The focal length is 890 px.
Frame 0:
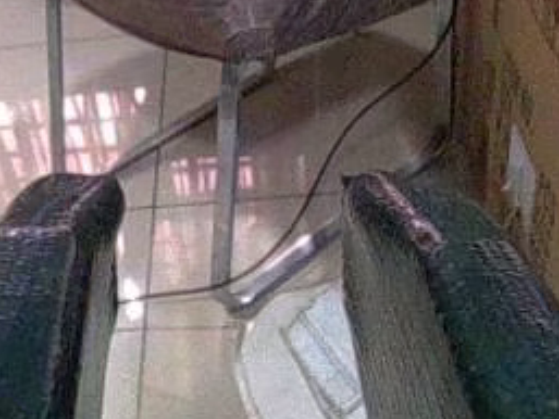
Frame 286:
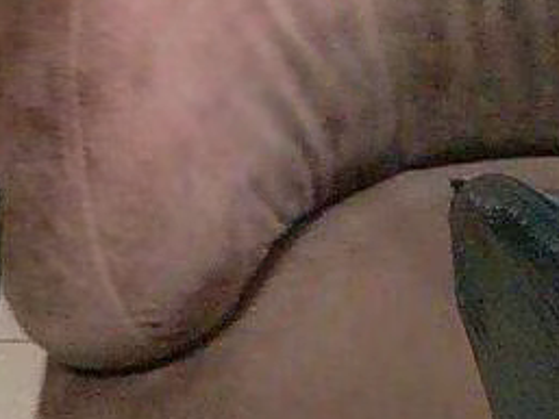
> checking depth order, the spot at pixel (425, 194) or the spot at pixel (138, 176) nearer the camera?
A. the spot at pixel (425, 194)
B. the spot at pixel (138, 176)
B
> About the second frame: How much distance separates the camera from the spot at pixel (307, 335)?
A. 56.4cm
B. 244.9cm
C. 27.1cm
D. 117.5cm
A
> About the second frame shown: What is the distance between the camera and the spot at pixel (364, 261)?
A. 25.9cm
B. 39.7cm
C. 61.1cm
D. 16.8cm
C
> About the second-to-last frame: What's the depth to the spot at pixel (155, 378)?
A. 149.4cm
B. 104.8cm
B
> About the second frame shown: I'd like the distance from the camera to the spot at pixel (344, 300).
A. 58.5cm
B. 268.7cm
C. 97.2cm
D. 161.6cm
A
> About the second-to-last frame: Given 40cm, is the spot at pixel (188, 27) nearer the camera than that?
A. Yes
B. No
B
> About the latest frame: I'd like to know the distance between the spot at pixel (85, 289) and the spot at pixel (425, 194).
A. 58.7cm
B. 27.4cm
B
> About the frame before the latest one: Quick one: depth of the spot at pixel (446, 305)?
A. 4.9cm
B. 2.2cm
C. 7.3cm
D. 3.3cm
C
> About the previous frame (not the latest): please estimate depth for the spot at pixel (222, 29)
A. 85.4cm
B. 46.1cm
A
